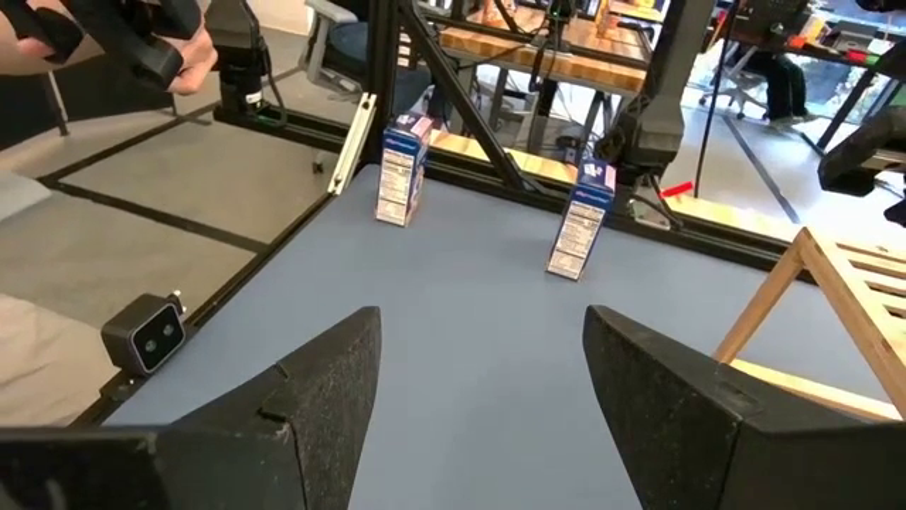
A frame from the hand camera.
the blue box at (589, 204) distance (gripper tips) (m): 0.402
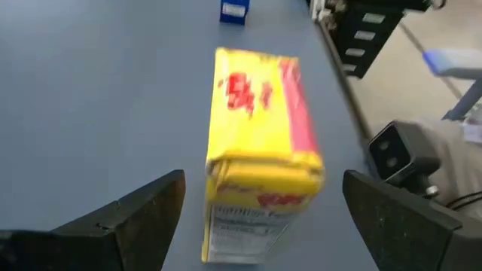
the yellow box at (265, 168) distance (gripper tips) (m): 0.033
